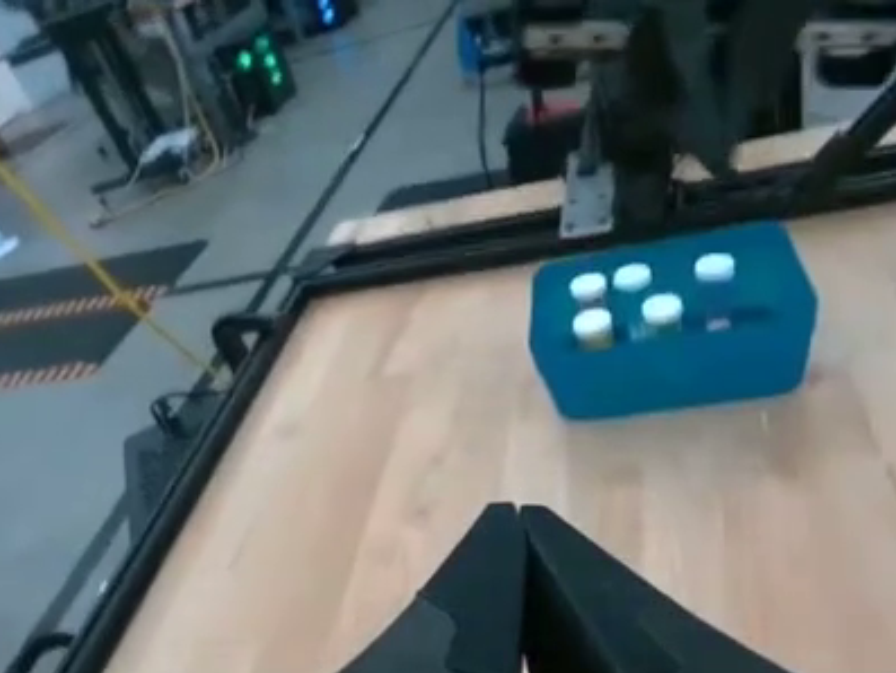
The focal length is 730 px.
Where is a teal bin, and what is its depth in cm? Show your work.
Location: (716, 360)
Edge pixels: (531, 353), (815, 299)
Apparent size = √((815 - 531)² + (353 - 299)²) = 289 px
Real size ≈ 17.9 cm
Depth = focal length · real size / apparent size = 730 · 17.9 / 289 = 45.2 cm
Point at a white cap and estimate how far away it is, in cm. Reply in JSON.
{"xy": [716, 263], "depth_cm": 51.5}
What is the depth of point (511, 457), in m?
0.519
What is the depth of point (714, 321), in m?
0.541
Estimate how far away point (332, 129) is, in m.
4.181
